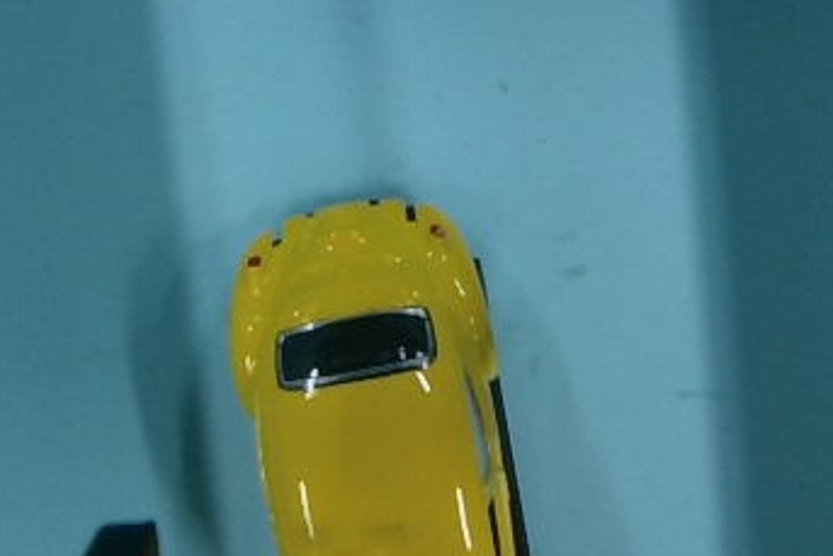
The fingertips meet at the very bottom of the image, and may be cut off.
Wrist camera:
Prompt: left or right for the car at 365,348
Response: Left, that's it.

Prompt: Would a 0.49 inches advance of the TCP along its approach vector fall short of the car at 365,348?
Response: Yep.

